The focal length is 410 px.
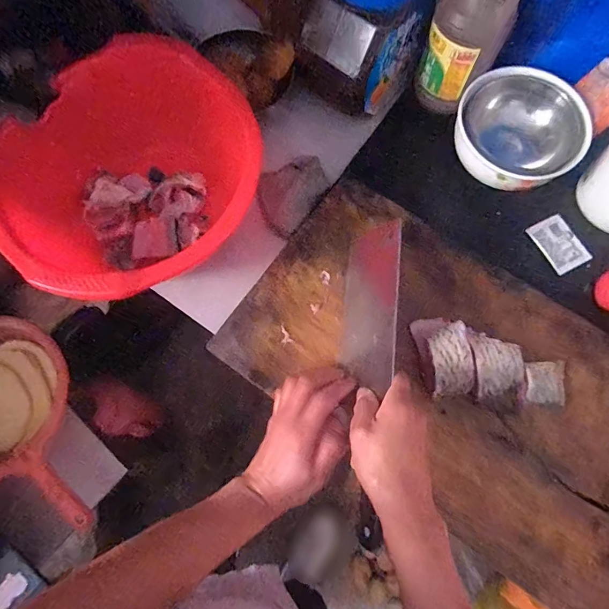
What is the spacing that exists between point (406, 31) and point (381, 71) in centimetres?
4.9

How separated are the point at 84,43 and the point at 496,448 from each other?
2.296ft

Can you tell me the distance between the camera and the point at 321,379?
1.325ft

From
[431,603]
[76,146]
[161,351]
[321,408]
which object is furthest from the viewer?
[161,351]

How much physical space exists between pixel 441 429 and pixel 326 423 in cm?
12.3

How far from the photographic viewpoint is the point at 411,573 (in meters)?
0.285

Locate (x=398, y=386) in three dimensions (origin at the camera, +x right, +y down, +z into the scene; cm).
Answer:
(8.2, 7.2, 36.2)

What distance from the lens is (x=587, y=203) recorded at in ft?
1.661

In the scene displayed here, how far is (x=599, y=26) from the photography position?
443mm

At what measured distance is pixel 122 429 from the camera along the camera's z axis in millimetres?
939

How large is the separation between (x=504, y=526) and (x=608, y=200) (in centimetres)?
37.8

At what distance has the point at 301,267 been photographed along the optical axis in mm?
476

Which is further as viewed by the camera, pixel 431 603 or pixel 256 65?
pixel 256 65

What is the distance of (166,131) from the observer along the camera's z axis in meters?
0.562

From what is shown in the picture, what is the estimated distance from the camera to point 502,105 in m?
0.492

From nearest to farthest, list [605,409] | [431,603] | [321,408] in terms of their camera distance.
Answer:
[431,603] < [321,408] < [605,409]

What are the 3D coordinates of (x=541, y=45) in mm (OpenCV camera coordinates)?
(275, -301, 480)

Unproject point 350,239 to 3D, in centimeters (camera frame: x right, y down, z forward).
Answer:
(5.4, -7.5, 48.1)

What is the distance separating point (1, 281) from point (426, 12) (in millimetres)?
780

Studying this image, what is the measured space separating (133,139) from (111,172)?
5.2 cm

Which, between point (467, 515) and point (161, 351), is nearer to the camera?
point (467, 515)

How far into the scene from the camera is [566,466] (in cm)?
41.5
